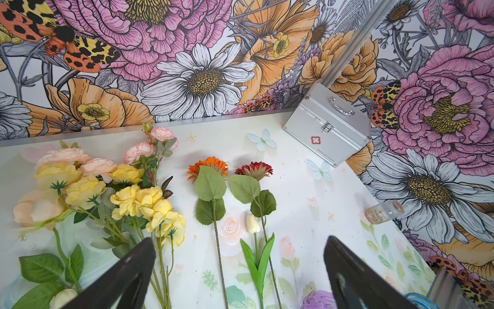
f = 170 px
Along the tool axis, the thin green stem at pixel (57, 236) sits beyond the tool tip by 14.1 centimetres.
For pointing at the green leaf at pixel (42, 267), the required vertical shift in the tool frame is down.
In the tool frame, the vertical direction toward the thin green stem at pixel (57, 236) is down.
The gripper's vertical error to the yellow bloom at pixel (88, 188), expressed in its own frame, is 10.5 centimetres down.
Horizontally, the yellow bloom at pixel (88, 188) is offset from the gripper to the left.
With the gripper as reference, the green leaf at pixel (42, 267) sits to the left.
